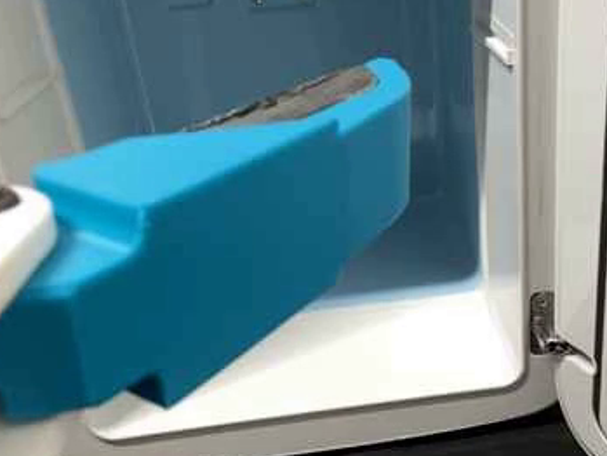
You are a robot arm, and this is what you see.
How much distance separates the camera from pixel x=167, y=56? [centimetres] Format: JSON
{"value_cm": 47.2}
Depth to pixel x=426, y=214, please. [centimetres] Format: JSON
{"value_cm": 50.2}
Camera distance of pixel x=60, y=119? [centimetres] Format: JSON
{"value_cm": 36.1}
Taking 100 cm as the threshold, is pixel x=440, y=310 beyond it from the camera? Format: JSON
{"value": false}
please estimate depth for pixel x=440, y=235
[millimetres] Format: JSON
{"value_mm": 478}
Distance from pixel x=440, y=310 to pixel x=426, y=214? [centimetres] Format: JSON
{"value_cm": 10.1}
